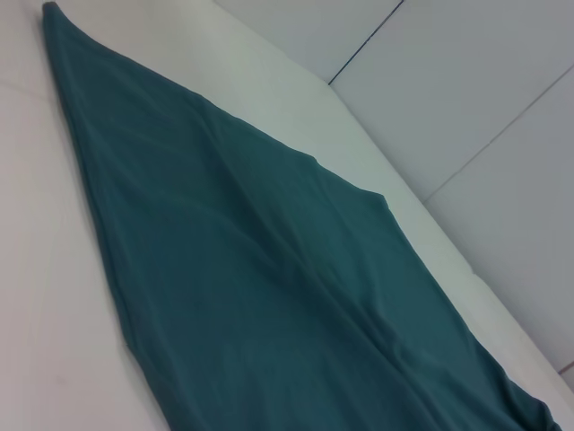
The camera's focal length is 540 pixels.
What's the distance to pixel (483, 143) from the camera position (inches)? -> It's roughly 40.3 in from the lens.
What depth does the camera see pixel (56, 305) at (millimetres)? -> Depth: 261 mm.
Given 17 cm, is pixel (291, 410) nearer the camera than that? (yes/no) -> no
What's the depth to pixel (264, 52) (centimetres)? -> Roughly 102.2 cm from the viewpoint.
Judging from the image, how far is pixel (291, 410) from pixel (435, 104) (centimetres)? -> Roughly 90.2 cm.
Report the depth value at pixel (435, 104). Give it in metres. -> Estimated at 1.098 m.
